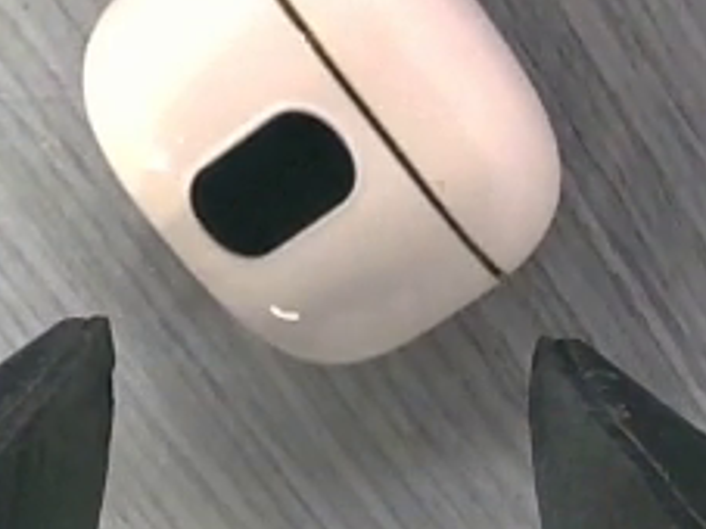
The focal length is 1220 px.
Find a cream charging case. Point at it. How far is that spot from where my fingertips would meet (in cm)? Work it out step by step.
Where the fingertips would meet: pixel (314, 363), depth ≈ 14.9 cm
Cream charging case: pixel (309, 107), depth ≈ 12.9 cm
Ahead = object depth − fingertip depth = 12.9 − 14.9 = -2.0 cm
Right of the fingertips ≈ 0.0 cm
Down from the fingertips ≈ -2.9 cm
Total distance = √(ahead² + right² + down²) = √((-2.0)² + 0.0² + (-2.9)²) = 3.5 cm
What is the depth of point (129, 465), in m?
0.17
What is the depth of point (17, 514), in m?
0.11
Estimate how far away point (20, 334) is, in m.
0.17
